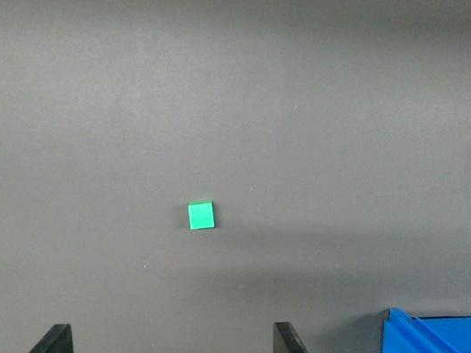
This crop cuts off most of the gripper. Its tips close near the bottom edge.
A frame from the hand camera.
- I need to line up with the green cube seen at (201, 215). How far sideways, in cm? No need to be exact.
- 2 cm to the right.
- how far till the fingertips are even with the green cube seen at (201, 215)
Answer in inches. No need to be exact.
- Roughly 14 in ahead of the tips.
